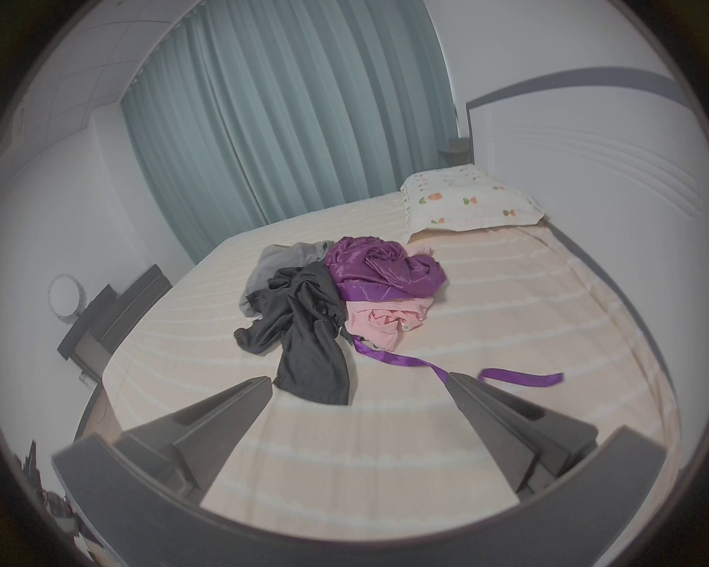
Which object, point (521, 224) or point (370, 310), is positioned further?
point (521, 224)

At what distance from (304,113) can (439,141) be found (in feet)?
3.253

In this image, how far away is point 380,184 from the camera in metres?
1.339

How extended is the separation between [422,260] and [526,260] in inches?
10.69

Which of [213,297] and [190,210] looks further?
[190,210]

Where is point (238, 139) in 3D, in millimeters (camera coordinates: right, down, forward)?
(-949, -1188, 1191)

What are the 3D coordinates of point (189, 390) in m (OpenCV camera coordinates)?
(-0.392, 0.254, 0.331)

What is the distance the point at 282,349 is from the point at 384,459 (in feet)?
0.893

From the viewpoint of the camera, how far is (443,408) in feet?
0.694

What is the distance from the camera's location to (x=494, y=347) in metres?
0.250

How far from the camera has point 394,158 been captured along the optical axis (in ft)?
3.994

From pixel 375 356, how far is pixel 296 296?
0.690 feet

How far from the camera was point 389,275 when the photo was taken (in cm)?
34.5

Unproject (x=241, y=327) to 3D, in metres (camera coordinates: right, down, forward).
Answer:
(-0.279, 0.108, 0.428)

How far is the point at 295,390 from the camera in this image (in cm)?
28.5

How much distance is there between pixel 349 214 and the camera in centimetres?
95.4

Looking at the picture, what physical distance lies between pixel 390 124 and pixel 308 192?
80.5cm

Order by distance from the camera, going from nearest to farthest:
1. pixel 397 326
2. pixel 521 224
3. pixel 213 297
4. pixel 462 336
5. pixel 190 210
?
pixel 462 336, pixel 397 326, pixel 521 224, pixel 213 297, pixel 190 210

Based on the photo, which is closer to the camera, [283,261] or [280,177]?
[283,261]

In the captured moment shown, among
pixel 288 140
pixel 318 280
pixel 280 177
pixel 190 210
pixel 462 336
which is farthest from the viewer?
pixel 190 210

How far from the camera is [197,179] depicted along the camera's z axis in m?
1.452

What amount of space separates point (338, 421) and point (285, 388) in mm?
108

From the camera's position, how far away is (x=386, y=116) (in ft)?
3.367
